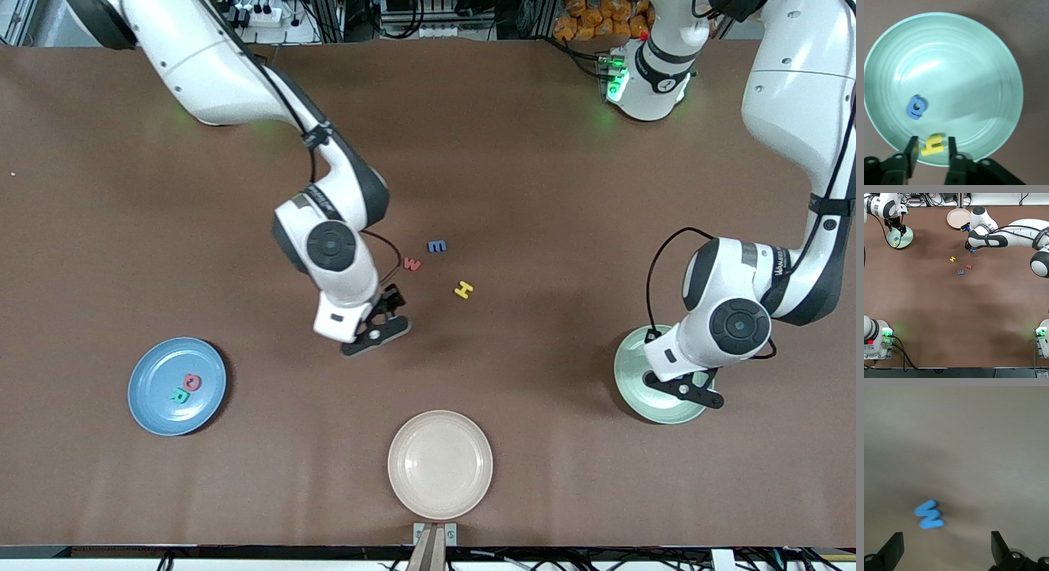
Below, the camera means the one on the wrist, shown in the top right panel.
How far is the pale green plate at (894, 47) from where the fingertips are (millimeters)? About 130 mm
